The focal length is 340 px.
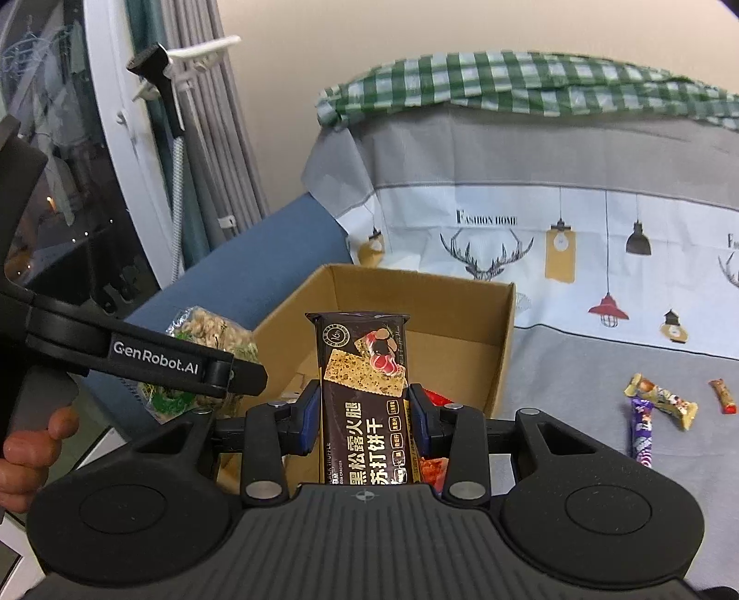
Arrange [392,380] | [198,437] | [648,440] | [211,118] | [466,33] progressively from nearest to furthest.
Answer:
[198,437], [392,380], [648,440], [466,33], [211,118]

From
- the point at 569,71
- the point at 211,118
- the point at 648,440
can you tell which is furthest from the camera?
the point at 211,118

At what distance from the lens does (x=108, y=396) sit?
0.953 ft

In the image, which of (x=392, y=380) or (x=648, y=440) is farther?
(x=648, y=440)

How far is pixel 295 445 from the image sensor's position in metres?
0.092

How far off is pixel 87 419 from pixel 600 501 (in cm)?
129.4

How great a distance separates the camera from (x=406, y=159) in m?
0.645

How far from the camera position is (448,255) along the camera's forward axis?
66.5 cm

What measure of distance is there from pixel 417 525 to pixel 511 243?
2.122ft

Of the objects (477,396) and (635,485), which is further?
(477,396)

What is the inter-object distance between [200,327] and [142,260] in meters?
1.074

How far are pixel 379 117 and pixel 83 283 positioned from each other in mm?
1349

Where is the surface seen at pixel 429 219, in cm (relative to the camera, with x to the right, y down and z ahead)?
(12.4, -17.7, 66.2)

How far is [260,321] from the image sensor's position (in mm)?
452

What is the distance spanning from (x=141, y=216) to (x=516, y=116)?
108.5 centimetres

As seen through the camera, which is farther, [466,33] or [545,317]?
[466,33]

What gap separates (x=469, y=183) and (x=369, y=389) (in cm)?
59.4

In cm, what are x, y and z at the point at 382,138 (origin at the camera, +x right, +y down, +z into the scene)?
(3.1, -34.7, 64.5)

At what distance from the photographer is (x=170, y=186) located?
820 mm

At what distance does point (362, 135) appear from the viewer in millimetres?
658

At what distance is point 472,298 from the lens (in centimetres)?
42.5

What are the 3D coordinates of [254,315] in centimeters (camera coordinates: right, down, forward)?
(-15.1, 0.9, 44.9)

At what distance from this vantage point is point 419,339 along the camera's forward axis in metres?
0.482
